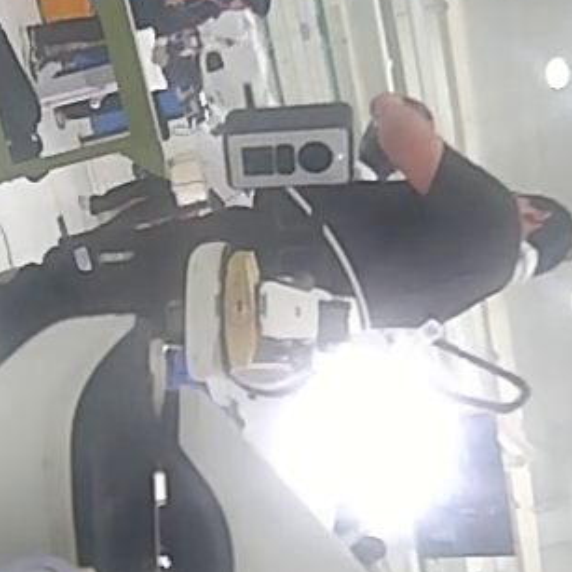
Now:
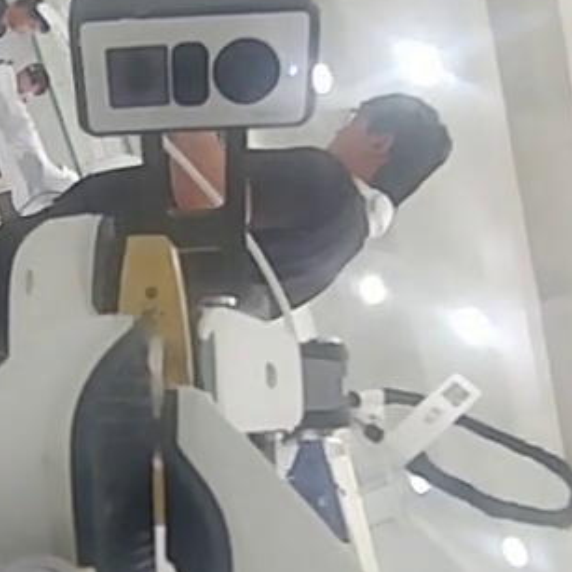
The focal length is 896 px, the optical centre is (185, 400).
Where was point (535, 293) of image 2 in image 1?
out of view
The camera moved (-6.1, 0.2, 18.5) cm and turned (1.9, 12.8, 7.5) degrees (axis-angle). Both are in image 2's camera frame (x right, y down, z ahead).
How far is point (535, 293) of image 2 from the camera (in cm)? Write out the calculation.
Same point in image 1: out of view, so can't triangulate
Estimated depth: about 429.2 cm
